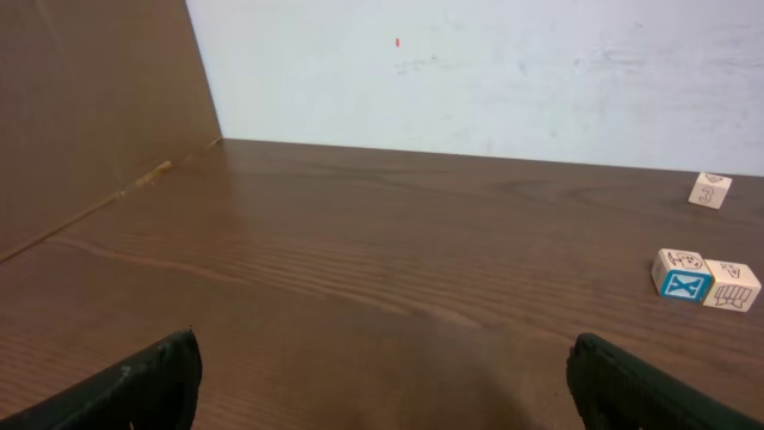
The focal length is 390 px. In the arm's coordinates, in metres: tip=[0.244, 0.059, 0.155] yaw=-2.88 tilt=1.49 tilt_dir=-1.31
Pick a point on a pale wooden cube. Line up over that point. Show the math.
Pale wooden cube: at (732, 284)
Spot straight below the gripper: below the image
Offset right in the image ~ 0.268 m
Offset up in the image ~ 0.167 m
Image right, in the arm's axes = (cos(yaw), sin(yaw)) = (cos(-2.88), sin(-2.88)) = (-0.966, -0.259)
Image up, in the arm's axes = (-sin(yaw), cos(yaw)) = (0.259, -0.966)
Move = offset right * image right + offset up * image up = 0.268 * (-0.966, -0.259) + 0.167 * (0.259, -0.966) = (-0.216, -0.231) m
Goal = tip + move = (0.244, 0.059) + (-0.216, -0.231) = (0.028, -0.172) m
Length of the move = sqrt((-0.216)**2 + (-0.231)**2) = 0.316 m
Lined up before moving (within 0.02 m)? 0.316 >= 0.02, so no
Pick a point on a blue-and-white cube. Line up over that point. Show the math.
Blue-and-white cube: at (684, 277)
Spot straight below the gripper: below the image
Offset right in the image ~ 0.243 m
Offset up in the image ~ 0.182 m
Image right, in the arm's axes = (cos(yaw), sin(yaw)) = (cos(-2.88), sin(-2.88)) = (-0.966, -0.259)
Image up, in the arm's axes = (-sin(yaw), cos(yaw)) = (0.259, -0.966)
Move = offset right * image right + offset up * image up = 0.243 * (-0.966, -0.259) + 0.182 * (0.259, -0.966) = (-0.188, -0.239) m
Goal = tip + move = (0.244, 0.059) + (-0.188, -0.239) = (0.056, -0.180) m
Length of the move = sqrt((-0.188)**2 + (-0.239)**2) = 0.304 m
Lined up before moving (within 0.02 m)? 0.304 >= 0.02, so no
